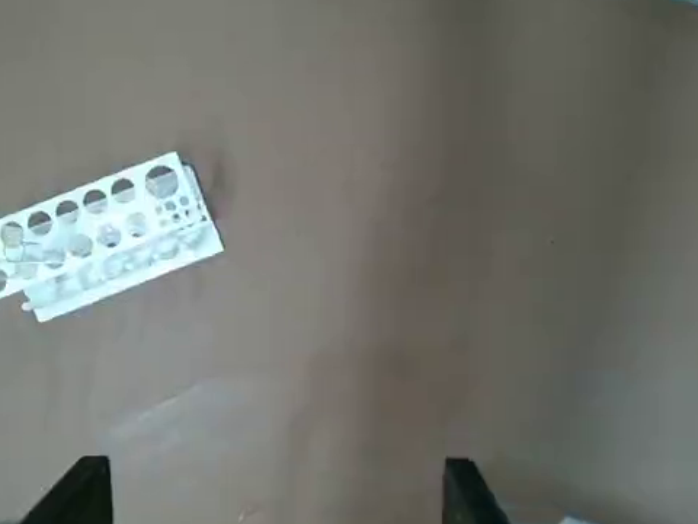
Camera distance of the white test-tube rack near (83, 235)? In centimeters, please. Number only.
51.0
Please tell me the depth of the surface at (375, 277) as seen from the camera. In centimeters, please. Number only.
63.9
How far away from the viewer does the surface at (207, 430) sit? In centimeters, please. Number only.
62.1
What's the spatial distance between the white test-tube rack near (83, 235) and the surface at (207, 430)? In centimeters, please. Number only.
25.7
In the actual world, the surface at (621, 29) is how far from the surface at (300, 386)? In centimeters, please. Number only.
54.1
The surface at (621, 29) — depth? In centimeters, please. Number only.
66.3
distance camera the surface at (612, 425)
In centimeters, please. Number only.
66.9
